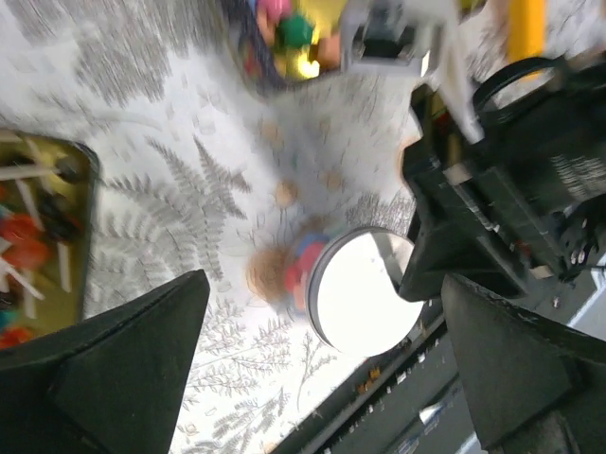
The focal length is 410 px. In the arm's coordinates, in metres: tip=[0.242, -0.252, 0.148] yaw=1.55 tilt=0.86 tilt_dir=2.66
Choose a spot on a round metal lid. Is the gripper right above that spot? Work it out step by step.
Round metal lid: at (363, 319)
Where the gripper would land: (227, 235)
Gap right in the image ≈ 0.067 m
Gap up in the image ≈ -0.049 m
Image right, in the arm's axes = (cos(yaw), sin(yaw)) = (cos(1.55), sin(1.55)) = (0.021, 1.000)
Image up, in the arm's axes = (-sin(yaw), cos(yaw)) = (-1.000, 0.021)
Move = gap right × image right + gap up × image up = 0.067 × (0.021, 1.000) + (-0.049) × (-1.000, 0.021) = (0.050, 0.066) m
Target = tip + move = (0.242, -0.252) + (0.050, 0.066) = (0.292, -0.186) m
Length of the move = √(0.050² + 0.066²) = 0.083 m
Lined up (within 0.02 m)? 0.083 ≥ 0.02, so no
